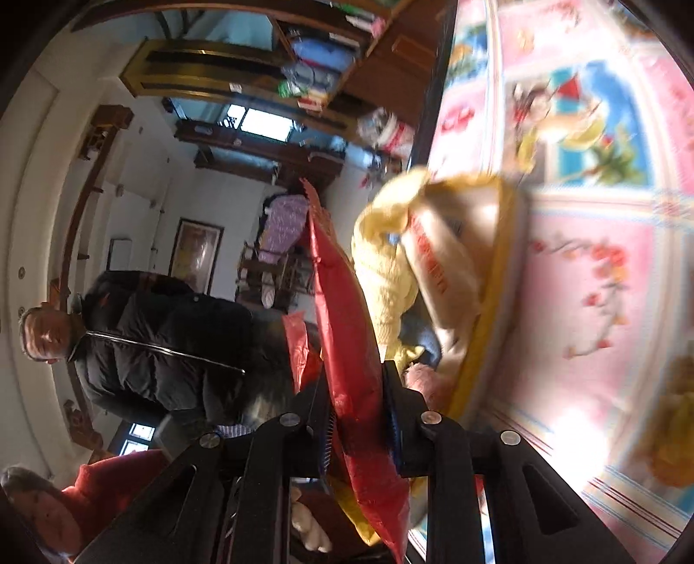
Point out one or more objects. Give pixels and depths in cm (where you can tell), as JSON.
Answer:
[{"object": "yellow cloth", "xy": [382, 269]}, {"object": "gold tray", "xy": [499, 278], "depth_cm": 12.3}]

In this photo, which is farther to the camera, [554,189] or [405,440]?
[554,189]

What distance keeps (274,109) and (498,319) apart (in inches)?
91.22

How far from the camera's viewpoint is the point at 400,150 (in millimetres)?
1627

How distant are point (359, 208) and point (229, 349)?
2.147 m

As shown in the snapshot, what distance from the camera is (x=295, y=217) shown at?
3454 millimetres

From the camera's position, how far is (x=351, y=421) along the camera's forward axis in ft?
0.284

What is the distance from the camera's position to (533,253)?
13.5cm

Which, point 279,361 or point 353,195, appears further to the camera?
point 353,195

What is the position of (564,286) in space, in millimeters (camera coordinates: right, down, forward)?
(115, -7, 113)

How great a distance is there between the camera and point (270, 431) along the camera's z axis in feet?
0.227

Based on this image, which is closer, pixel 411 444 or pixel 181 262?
pixel 411 444

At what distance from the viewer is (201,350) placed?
24.66 inches

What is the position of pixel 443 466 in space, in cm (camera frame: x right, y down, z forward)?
(2.2, 4.2, 5.5)

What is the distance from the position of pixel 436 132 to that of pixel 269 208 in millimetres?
3848

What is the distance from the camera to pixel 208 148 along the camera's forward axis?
349.1cm

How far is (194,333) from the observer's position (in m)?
0.629

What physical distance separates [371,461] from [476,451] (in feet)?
0.137
